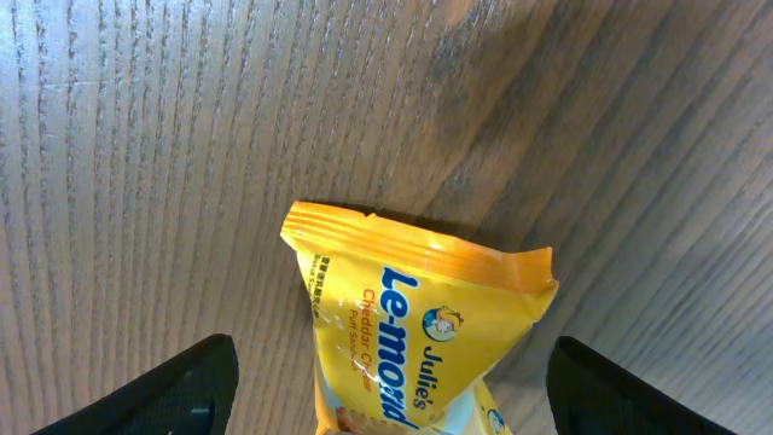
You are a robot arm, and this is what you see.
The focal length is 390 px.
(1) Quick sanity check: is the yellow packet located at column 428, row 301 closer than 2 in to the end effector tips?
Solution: yes
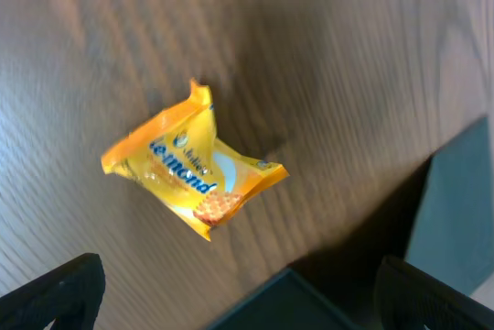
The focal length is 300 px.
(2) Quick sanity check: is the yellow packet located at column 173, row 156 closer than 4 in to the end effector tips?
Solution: yes
